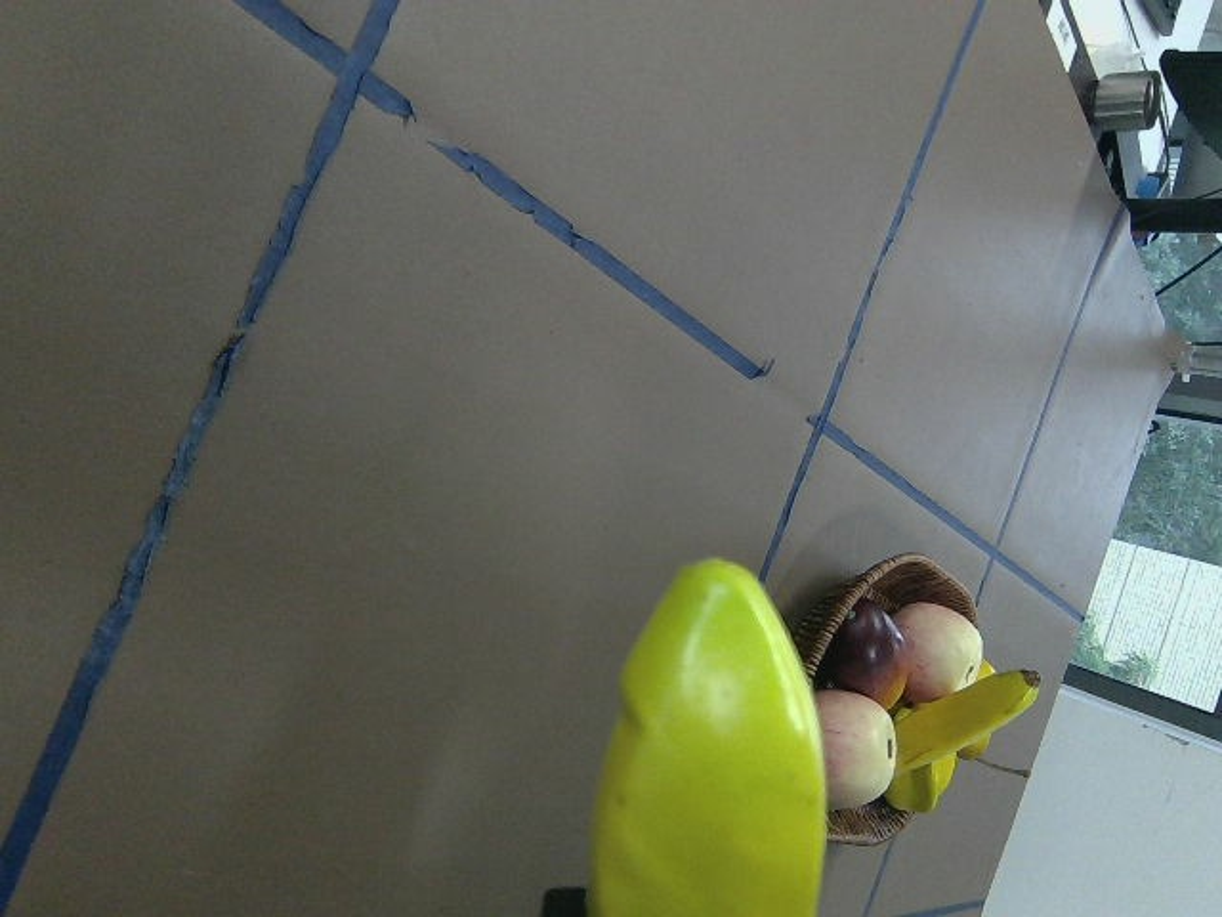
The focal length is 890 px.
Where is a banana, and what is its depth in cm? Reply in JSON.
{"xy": [944, 725], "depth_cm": 65.9}
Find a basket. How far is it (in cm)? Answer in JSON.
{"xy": [909, 577], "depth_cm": 70.1}
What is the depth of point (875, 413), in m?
0.67
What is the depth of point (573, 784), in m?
0.52
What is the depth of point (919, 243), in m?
0.66
